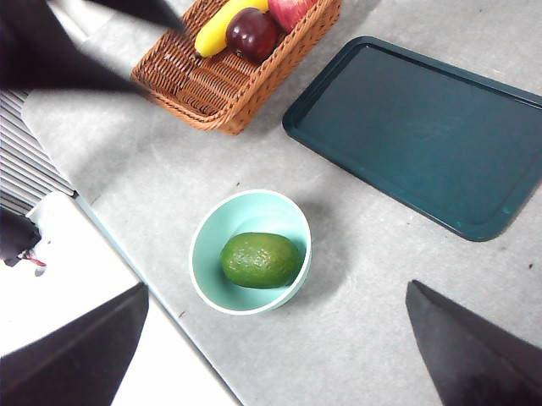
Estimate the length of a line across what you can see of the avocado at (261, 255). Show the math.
Physical size ≈ 5.1 cm
Endpoints: (261, 233), (261, 288)
Size in the image = 288 − 233 = 55 px
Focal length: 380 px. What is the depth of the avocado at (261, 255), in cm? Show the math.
Depth = focal length × physical size ÷ size in the image = 380 × 5.1 ÷ 55 = 35.2 cm
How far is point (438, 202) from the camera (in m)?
0.36
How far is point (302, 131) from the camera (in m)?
0.45
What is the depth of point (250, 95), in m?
0.43
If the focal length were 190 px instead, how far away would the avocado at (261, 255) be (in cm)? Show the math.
Depth = focal length × physical size ÷ size in the image = 190 × 5.1 ÷ 55 = 17.6 cm
